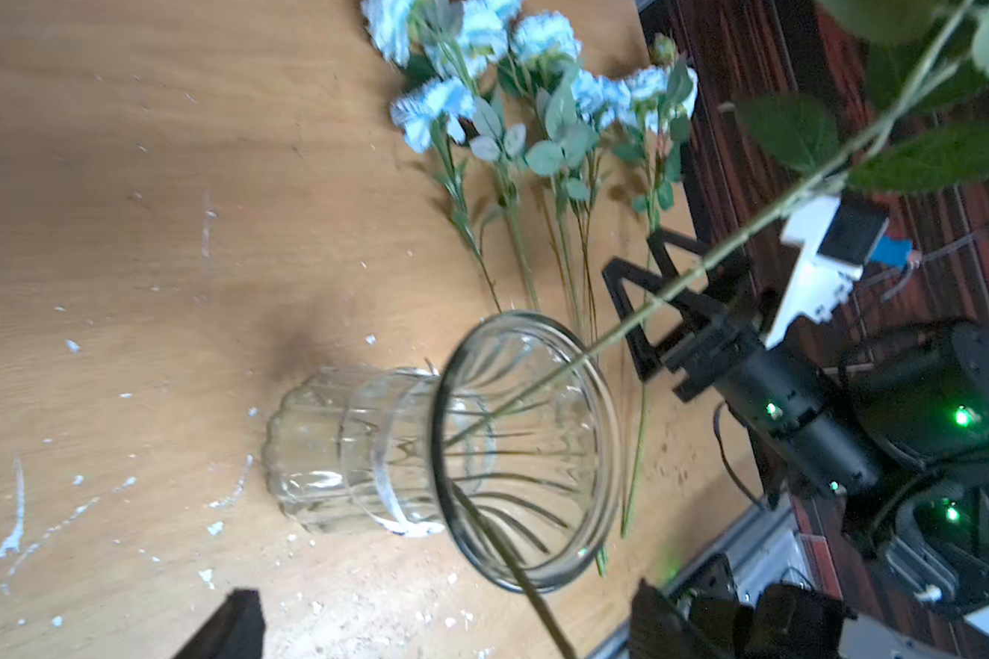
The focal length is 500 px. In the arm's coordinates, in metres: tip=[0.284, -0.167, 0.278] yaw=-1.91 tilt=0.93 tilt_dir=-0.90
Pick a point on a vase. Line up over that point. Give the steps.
Vase: pixel (364, 465)
Going straight down, the gripper lands at: (178, 520)
Error right in the picture ~ 0.054 m
Error up in the picture ~ 0.028 m
Picture right, in the arm's axes = (cos(yaw), sin(yaw)) = (cos(-1.91), sin(-1.91)) = (-0.333, -0.943)
Picture up, in the arm's axes = (-sin(yaw), cos(yaw)) = (0.943, -0.333)
Move = error right * picture right + error up * picture up = 0.054 * (-0.333, -0.943) + 0.028 * (0.943, -0.333) = (0.008, -0.060) m
New position = tip + move = (0.284, -0.167) + (0.008, -0.060) = (0.292, -0.227) m
Distance to move = sqrt(0.008**2 + (-0.060)**2) = 0.061 m
Lined up before moving (within 0.02 m)? 0.061 >= 0.02, so no
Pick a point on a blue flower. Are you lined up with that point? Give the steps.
Blue flower: pixel (444, 98)
Going straight down, the gripper lands at: (178, 520)
Error right in the picture ~ 0.154 m
Error up in the picture ~ 0.311 m
Picture right, in the arm's axes = (cos(yaw), sin(yaw)) = (cos(-1.91), sin(-1.91)) = (-0.333, -0.943)
Picture up, in the arm's axes = (-sin(yaw), cos(yaw)) = (0.943, -0.333)
Move = error right * picture right + error up * picture up = 0.154 * (-0.333, -0.943) + 0.311 * (0.943, -0.333) = (0.242, -0.249) m
New position = tip + move = (0.284, -0.167) + (0.242, -0.249) = (0.526, -0.416) m
Distance to move = sqrt(0.242**2 + (-0.249)**2) = 0.347 m
Lined up (within 0.02 m)? 0.347 >= 0.02, so no
